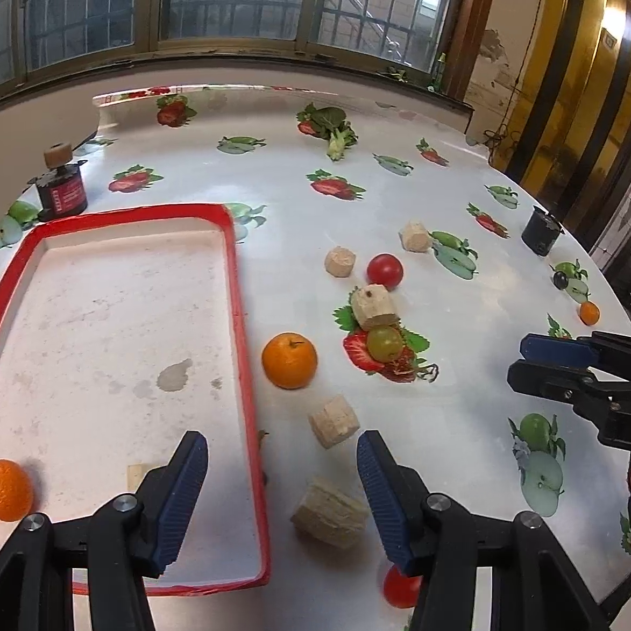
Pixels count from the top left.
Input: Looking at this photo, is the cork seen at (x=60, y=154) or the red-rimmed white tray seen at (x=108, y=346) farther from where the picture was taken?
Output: the cork
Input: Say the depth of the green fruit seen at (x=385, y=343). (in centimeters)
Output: 22.4 centimeters
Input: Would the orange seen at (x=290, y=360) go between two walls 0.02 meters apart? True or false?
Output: false
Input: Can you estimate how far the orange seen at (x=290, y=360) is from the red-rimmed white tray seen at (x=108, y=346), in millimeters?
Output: 131 millimeters
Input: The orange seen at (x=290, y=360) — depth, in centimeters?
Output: 19.9 centimeters
